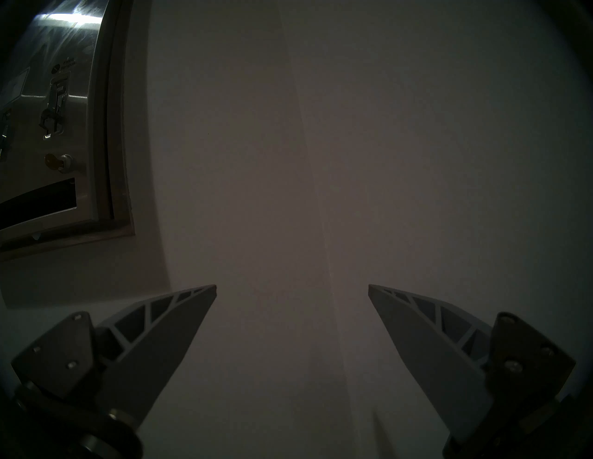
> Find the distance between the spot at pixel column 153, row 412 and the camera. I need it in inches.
roughly 10.5 inches
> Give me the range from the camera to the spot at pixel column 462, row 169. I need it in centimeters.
roughly 22.1 centimeters
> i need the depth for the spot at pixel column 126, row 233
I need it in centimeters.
roughly 27.0 centimeters
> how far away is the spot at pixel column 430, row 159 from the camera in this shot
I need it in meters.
roughly 0.247 meters
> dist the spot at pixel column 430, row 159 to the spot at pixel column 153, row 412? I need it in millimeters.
roughly 505 millimeters
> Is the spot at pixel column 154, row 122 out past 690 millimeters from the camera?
no
